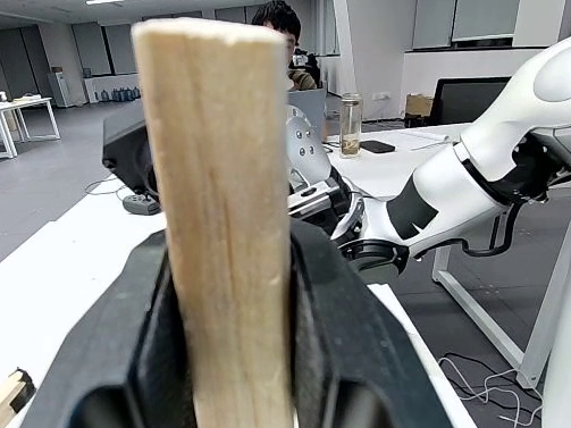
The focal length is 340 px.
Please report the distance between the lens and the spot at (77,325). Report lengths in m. 0.059 m.
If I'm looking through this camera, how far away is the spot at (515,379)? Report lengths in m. 1.237 m.
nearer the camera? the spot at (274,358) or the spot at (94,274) The spot at (274,358).
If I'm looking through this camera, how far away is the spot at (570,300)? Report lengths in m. 0.331 m.
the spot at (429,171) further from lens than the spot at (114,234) No.
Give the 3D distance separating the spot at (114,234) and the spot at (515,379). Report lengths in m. 1.362 m.
